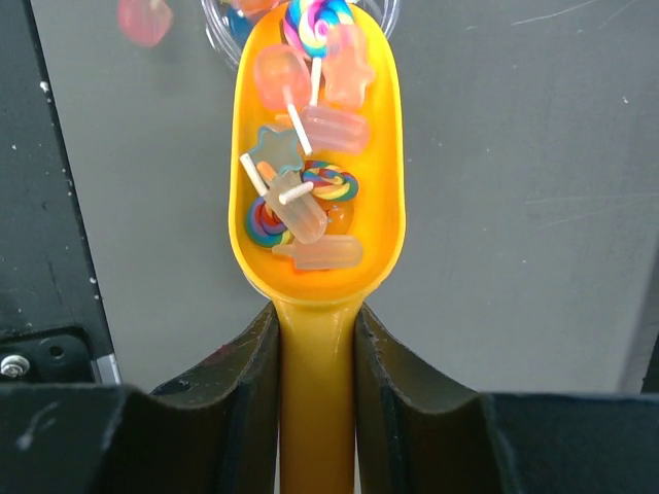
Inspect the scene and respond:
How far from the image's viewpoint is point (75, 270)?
22.2cm

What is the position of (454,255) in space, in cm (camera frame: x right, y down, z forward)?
(9.3, 0.4, 29.9)

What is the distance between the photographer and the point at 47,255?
0.21 m

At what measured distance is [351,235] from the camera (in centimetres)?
13.6

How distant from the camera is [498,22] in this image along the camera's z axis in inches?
9.83

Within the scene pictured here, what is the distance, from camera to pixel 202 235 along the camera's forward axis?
0.782 ft

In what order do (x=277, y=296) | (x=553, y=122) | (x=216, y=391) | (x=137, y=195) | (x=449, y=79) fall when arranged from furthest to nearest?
(x=553, y=122) → (x=449, y=79) → (x=137, y=195) → (x=277, y=296) → (x=216, y=391)

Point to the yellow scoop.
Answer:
(383, 206)

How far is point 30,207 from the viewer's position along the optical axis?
8.04 inches

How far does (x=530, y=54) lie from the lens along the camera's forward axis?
0.26 meters

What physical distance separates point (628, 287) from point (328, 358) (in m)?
0.38

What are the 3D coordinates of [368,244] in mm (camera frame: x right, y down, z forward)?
(13, -2, 132)

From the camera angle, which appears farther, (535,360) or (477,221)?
(535,360)

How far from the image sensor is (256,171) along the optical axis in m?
0.12

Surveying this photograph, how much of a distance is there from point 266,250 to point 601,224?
32.2 centimetres

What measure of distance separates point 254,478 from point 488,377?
1.070 ft

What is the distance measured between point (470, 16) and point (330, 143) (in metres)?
0.18

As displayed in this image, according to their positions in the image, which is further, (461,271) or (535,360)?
(535,360)
